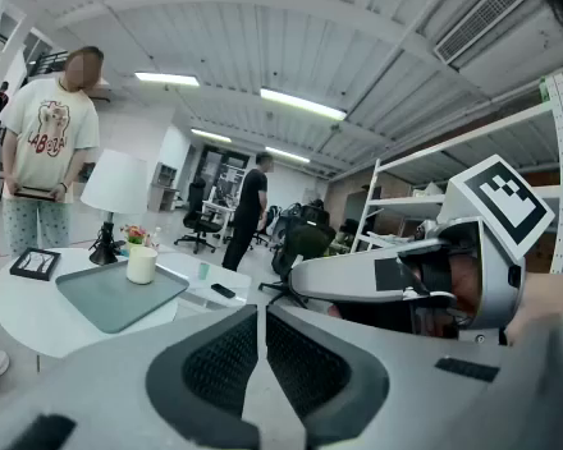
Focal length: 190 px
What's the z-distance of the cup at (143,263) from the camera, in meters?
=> approximately 0.466 meters
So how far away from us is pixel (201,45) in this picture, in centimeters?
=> approximately 185.4 centimeters
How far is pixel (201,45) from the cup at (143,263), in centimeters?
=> approximately 298.4 centimeters
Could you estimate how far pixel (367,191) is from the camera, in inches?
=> approximately 112.8 inches
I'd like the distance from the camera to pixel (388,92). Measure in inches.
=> approximately 80.7 inches
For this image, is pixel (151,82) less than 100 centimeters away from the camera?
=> no
